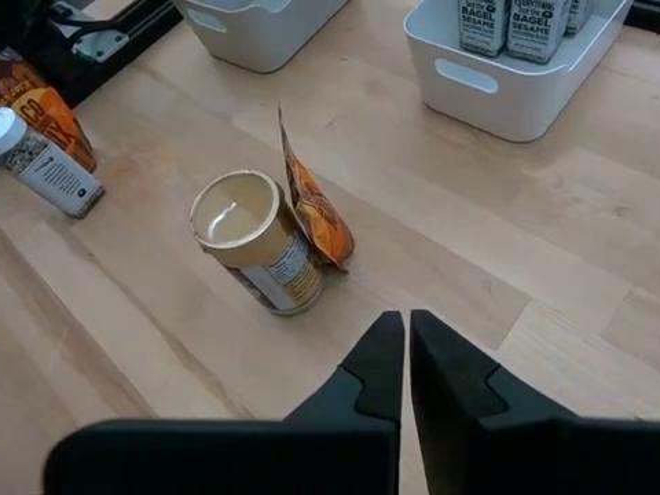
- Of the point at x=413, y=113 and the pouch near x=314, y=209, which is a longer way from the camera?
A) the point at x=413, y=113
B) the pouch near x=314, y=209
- A
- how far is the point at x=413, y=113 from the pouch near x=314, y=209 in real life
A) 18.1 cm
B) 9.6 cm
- A
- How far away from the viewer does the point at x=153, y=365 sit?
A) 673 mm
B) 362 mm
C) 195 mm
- B
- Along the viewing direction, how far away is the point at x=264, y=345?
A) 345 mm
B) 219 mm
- A
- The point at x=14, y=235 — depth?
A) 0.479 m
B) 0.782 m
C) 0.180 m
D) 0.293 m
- A
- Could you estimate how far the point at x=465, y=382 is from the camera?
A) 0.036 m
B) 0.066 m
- B
